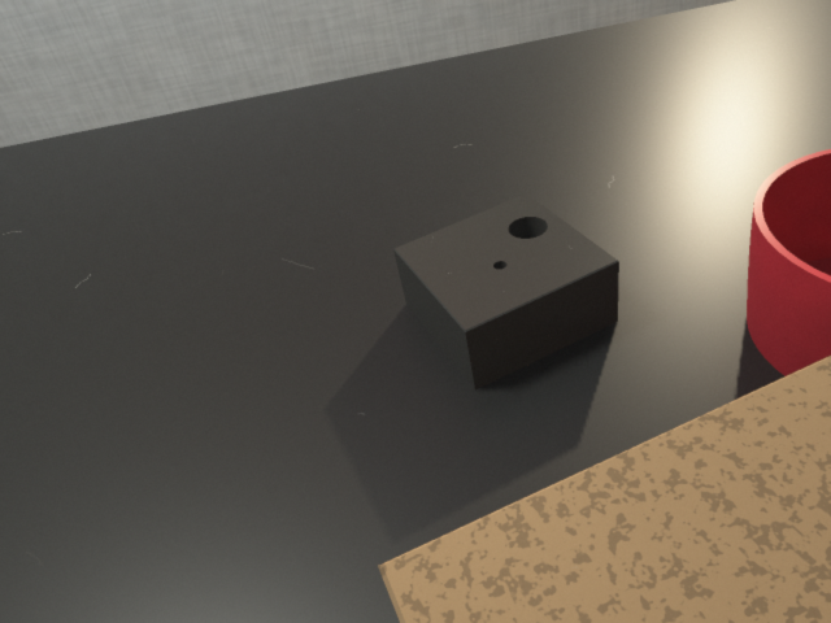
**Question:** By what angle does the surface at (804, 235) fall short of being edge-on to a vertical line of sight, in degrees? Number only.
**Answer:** 6

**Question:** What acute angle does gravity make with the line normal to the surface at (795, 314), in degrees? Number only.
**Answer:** 86

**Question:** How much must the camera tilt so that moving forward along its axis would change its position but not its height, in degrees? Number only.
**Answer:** 39

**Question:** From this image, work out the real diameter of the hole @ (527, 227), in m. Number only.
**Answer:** 0.016

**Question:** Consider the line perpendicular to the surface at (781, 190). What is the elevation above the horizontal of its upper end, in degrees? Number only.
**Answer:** 2

